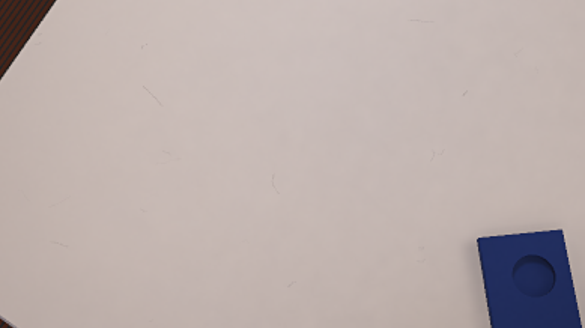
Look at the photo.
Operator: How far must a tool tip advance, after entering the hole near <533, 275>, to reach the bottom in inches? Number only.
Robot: 0.2
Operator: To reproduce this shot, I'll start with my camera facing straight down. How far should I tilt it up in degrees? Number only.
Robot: 16
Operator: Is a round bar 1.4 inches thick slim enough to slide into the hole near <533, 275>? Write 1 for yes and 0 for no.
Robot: 0
